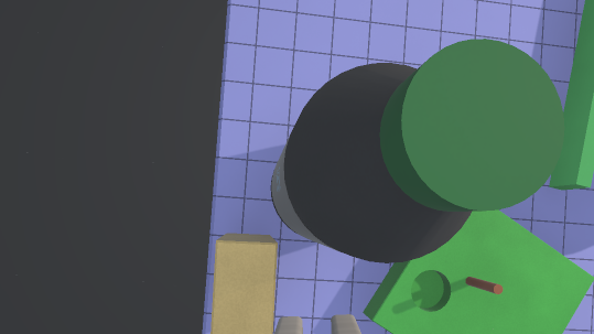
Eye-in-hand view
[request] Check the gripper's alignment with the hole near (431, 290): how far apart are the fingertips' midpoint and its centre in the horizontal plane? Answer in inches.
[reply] 3
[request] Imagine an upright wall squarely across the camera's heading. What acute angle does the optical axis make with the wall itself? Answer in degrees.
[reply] 8
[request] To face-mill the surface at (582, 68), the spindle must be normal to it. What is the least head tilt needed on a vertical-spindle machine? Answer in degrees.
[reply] 90
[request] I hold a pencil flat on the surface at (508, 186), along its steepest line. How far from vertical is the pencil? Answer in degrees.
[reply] 90
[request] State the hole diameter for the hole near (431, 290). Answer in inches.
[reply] 1
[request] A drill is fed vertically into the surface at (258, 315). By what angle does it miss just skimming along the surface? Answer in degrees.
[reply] 90
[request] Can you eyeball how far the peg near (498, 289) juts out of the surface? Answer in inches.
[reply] 1
